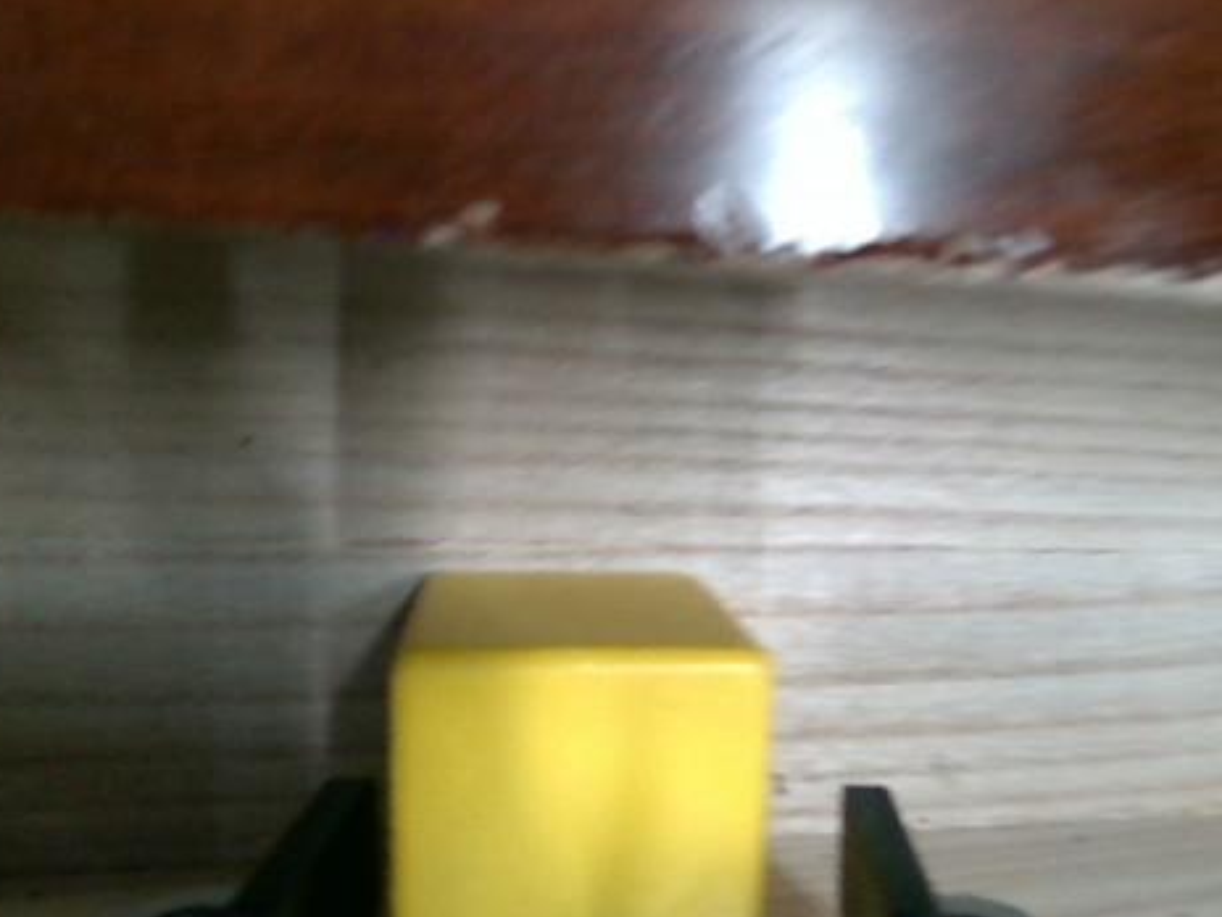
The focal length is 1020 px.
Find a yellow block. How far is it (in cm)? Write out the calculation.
Pixel: (580, 718)
Edges: (391, 795), (765, 795)
Size in the image = 765 - 391 = 374 px
True size ~ 4.6 cm
Depth = focal length * true size / size in the image = 1020 * 4.6 / 374 = 12.5 cm
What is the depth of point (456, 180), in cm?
8.4
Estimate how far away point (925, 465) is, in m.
0.191
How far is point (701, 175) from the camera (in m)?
0.089
